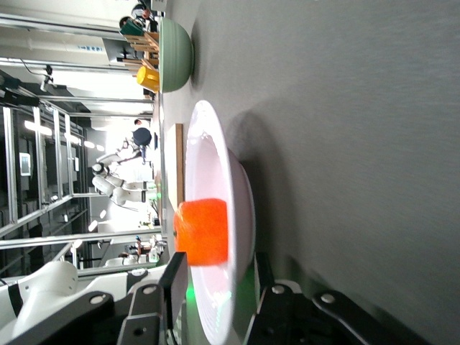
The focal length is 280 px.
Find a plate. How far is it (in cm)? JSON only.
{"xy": [214, 172], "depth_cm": 30.2}
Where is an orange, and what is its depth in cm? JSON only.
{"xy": [200, 219], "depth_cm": 21.9}
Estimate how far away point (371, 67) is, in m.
0.106
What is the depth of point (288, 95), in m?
0.169
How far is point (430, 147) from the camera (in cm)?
8.5
